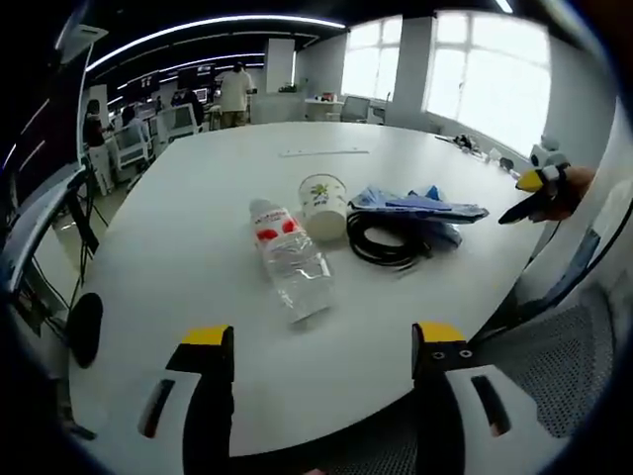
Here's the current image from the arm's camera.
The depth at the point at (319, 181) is 287 millimeters.
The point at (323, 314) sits 201 millimeters from the camera.
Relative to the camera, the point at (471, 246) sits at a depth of 304 millimeters.
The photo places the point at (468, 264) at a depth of 268 millimeters.
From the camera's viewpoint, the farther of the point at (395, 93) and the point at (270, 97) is the point at (395, 93).
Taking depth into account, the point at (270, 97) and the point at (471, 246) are 1777 millimeters apart.
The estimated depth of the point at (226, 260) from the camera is 244 millimeters.
